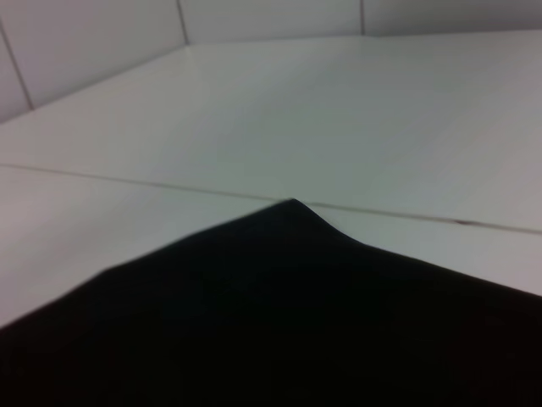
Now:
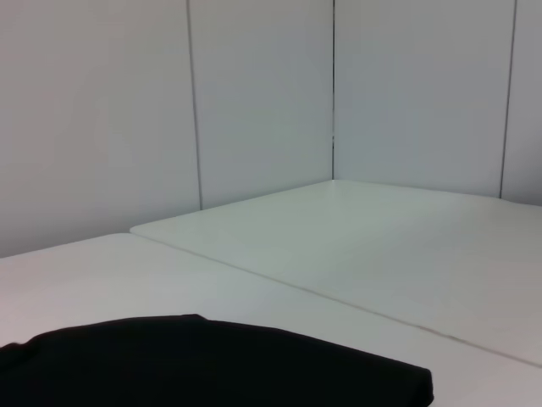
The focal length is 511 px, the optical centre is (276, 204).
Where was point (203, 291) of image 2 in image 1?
[31, 212]
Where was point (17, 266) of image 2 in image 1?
out of view
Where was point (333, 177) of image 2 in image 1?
[186, 42]
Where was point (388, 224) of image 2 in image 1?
[249, 85]
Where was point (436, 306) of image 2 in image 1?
[302, 170]
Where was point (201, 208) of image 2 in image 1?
[30, 108]
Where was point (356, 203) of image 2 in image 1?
[214, 67]
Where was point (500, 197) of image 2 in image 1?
[362, 33]
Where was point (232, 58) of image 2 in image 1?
out of view
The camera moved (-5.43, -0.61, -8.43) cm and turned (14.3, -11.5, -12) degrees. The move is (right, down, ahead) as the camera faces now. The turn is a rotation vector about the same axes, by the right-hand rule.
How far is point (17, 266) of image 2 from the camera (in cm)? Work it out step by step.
Match in image 1: out of view, so can't triangulate
Depth ≈ 70.3 cm
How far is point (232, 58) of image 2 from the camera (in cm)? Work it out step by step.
Match in image 1: out of view, so can't triangulate
Depth ≈ 101.0 cm
